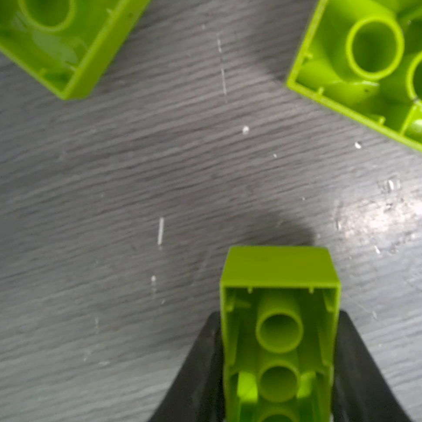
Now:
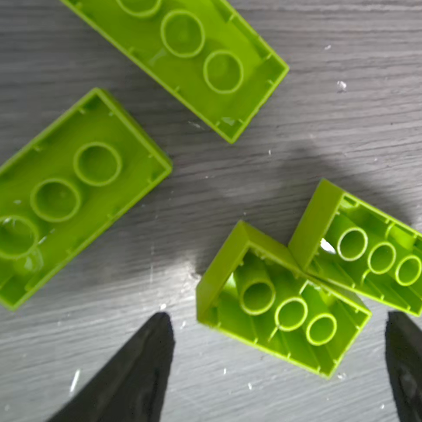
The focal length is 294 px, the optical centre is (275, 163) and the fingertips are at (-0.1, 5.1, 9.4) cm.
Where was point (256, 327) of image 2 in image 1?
[378, 106]
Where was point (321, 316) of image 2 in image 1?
out of view
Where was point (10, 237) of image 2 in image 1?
out of view
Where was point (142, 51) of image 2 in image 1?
out of view
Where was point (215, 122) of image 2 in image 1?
out of view
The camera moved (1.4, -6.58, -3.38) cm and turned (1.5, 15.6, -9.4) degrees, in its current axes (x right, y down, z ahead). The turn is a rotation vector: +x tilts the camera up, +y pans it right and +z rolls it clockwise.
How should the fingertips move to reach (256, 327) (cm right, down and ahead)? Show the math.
Same point in image 1: (378, 106)
Lens distortion: small
Without the rotation = (378, 106) rotated by (-1.5, -15.6, 9.4) degrees = (301, 127)
Disparity in y = 127 - 327 = -200 px
Pixels from centre = 127 - 163 = -36 px
Depth = (focal length * move down - pixels from centre * move ahead) / disparity = (294 * (-6.58) - (-36) * (-3.38)) / (-200) = (-1934.52 - 121.68) / (-200) = -2056.2 / (-200) = 10.3 cm
Right of the camera ~ -0.7 cm
Down from the camera ~ 5.4 cm
From the fingertips = (right, down, depth) - fingertips = (-0.7, 5.4, 10.3) - (-0.1, 5.1, 9.4) = (-0.6, 0.3, 0.9) cm
Would closing now pinch that exact spot? maybe
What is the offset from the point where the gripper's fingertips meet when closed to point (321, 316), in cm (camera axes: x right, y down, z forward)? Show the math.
Same point in image 1: out of view, so can't triangulate
Estimated depth ~ 11.6 cm
Right of the camera ~ 1.8 cm
Down from the camera ~ 5.7 cm
From the fingertips = (right, down, depth) - fingertips = (1.8, 5.7, 11.6) - (-0.1, 5.1, 9.4) = (1.9, 0.6, 2.2) cm
Would closing now pinch that exact spot? no
